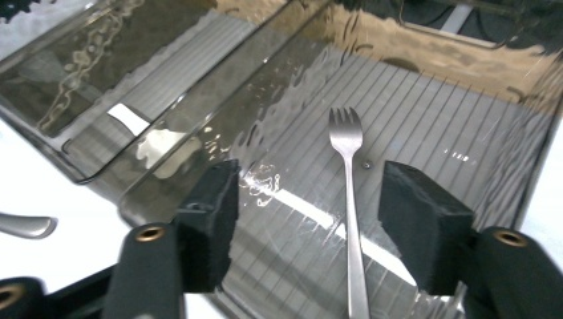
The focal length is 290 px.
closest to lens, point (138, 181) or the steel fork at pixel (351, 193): point (138, 181)
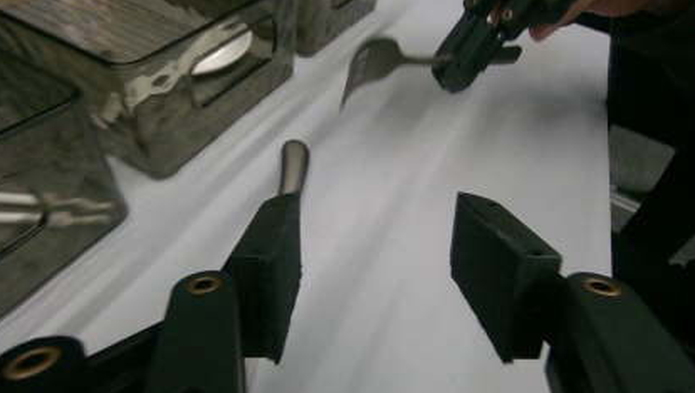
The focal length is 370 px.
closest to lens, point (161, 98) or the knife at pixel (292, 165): point (161, 98)
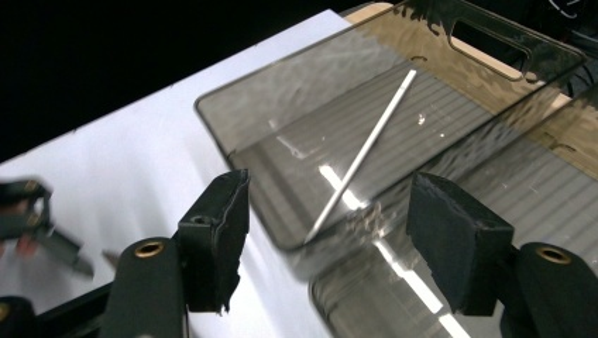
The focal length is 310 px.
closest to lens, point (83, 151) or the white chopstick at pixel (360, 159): white chopstick at pixel (360, 159)
